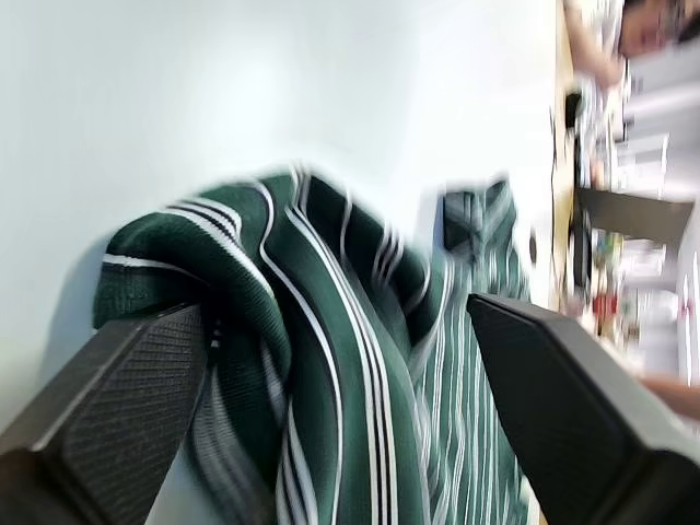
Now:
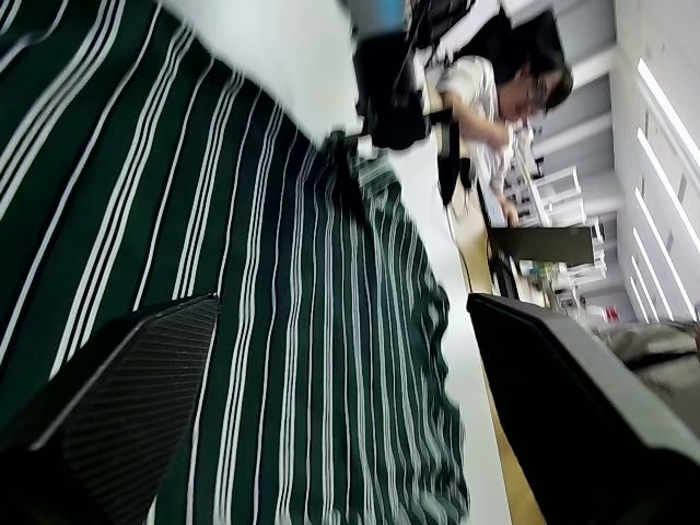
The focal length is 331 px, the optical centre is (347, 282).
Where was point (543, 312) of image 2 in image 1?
on the gripper
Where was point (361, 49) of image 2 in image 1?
out of view
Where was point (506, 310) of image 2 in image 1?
on the gripper
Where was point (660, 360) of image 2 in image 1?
out of view
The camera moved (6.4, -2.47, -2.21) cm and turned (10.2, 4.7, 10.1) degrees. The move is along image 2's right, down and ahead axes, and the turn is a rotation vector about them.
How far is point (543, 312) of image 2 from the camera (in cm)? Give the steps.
Same point in image 1: it moves with the camera, so can't triangulate
Depth by eye ≈ 7.1 cm
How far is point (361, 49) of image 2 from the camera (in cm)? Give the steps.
Same point in image 1: out of view, so can't triangulate
Depth by eye ≈ 24.8 cm
